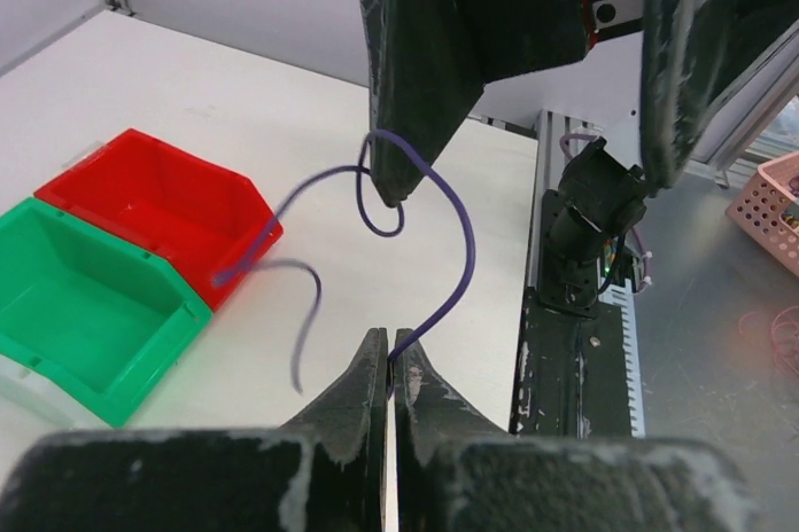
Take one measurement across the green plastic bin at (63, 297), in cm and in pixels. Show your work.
Real size: about 12.3 cm
Edges: (19, 363), (99, 230)
Apparent size = sqrt((99 - 19)^2 + (363 - 230)^2) = 155 px
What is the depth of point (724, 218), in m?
0.724
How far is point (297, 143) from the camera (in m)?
0.651
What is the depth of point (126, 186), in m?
0.515
